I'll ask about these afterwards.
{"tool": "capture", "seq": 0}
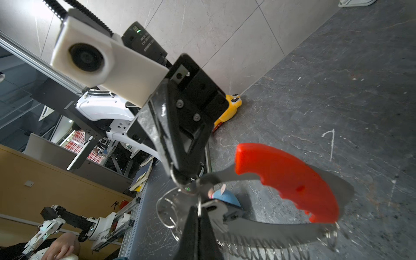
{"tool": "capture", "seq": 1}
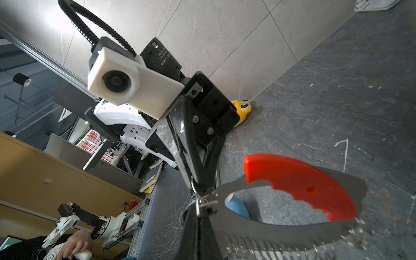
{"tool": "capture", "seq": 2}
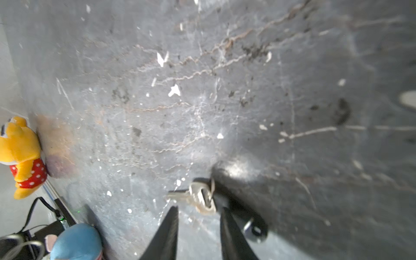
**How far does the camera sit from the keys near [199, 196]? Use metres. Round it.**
0.11

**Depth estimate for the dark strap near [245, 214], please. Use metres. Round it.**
0.10

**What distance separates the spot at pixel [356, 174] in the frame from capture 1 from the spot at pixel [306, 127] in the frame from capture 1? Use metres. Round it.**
0.14

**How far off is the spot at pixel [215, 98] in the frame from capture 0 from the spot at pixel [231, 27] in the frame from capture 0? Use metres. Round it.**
0.54

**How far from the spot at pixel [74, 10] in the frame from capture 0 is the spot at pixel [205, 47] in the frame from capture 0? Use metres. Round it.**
0.55

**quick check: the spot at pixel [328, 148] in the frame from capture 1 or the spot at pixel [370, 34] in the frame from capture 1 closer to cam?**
spot at pixel [328, 148] in the frame from capture 1

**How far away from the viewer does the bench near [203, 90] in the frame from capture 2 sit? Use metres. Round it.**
0.10

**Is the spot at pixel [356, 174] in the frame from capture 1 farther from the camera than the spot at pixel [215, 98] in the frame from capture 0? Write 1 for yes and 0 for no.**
1

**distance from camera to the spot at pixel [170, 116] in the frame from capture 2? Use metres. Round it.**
0.12

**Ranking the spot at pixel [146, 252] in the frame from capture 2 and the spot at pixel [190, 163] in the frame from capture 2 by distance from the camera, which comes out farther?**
spot at pixel [190, 163] in the frame from capture 2

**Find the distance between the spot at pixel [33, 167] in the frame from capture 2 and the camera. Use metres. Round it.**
0.42

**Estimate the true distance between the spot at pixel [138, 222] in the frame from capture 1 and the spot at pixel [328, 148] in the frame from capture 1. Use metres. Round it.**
0.84

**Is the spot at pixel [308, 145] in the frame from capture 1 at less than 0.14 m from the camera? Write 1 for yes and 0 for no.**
0

